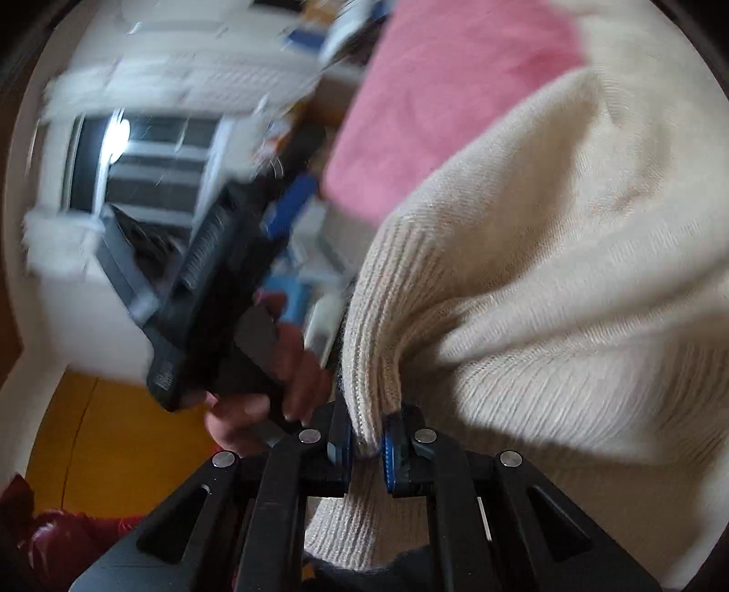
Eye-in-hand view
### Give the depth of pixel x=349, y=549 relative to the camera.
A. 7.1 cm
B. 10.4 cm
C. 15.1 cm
A.

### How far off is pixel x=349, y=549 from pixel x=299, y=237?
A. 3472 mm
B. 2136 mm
B.

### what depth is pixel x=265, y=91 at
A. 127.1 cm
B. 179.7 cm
A.

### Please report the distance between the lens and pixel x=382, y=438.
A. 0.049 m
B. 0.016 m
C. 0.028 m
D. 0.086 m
D.

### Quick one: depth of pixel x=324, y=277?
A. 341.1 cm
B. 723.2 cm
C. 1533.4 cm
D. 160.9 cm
D.

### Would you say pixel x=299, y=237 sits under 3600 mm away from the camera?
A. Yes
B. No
A.

